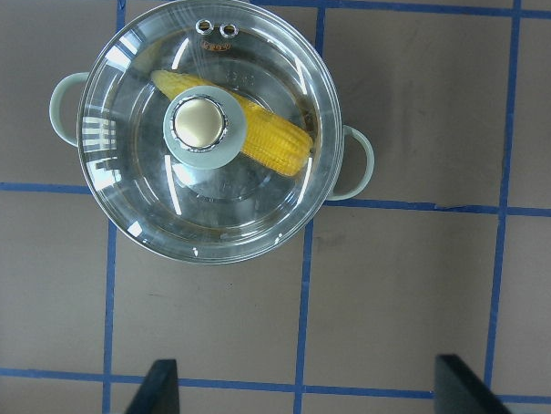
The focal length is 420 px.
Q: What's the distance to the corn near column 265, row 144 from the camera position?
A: About 420mm.
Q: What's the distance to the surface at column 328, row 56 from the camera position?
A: About 508mm.
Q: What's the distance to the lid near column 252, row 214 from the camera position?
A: About 441mm.
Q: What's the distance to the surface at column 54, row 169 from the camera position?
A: About 519mm.
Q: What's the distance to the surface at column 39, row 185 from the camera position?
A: About 520mm.
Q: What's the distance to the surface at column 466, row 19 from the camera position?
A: About 503mm.
